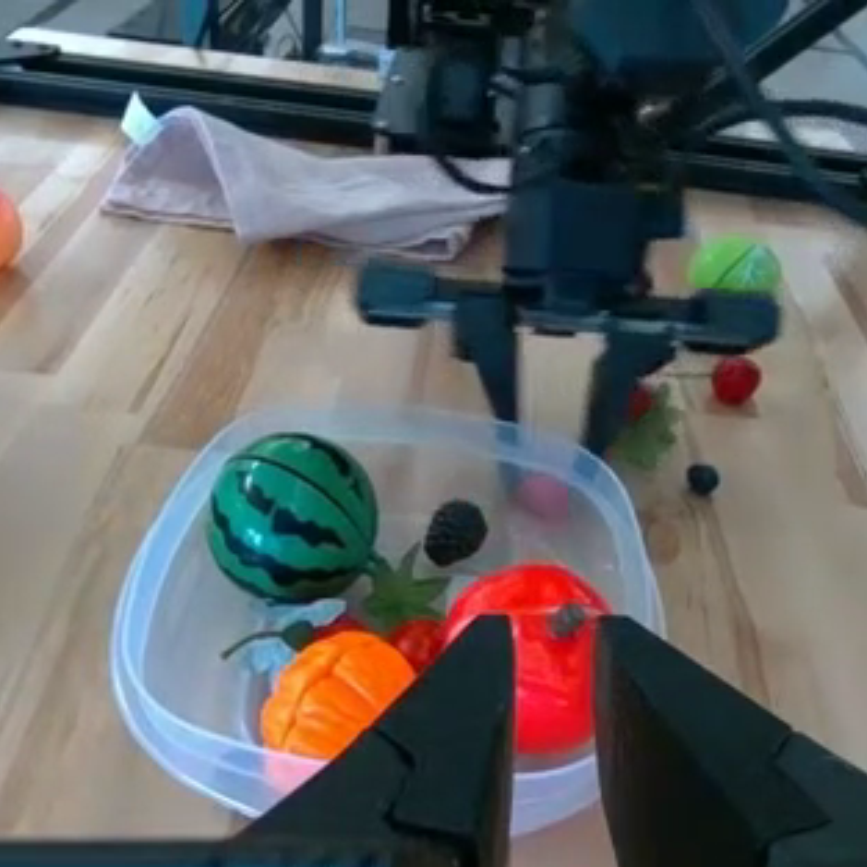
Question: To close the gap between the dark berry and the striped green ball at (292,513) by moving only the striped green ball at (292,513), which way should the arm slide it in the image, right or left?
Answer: right

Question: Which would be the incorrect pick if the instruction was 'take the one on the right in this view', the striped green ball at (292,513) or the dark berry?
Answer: the striped green ball

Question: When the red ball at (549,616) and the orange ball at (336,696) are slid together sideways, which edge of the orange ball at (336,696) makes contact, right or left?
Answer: right

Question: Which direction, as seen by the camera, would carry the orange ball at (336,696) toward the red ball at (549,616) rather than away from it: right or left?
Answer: right

